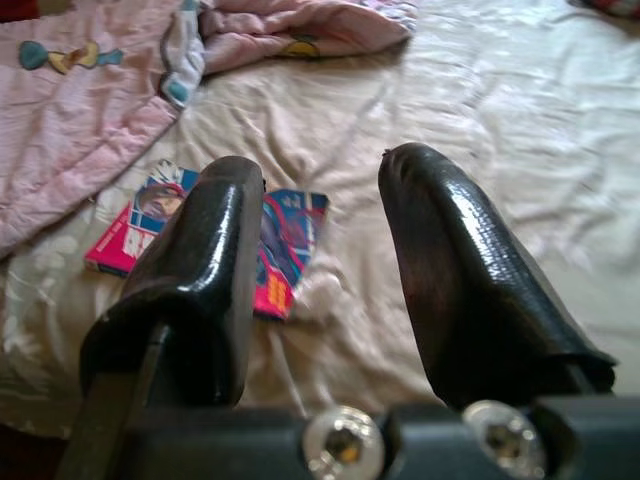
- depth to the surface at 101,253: 40 centimetres.
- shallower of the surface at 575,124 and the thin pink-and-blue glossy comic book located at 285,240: The thin pink-and-blue glossy comic book located at 285,240.
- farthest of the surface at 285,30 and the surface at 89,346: The surface at 285,30.
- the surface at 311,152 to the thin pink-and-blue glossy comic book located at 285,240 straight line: 16 centimetres.
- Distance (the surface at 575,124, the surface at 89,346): 70 centimetres.
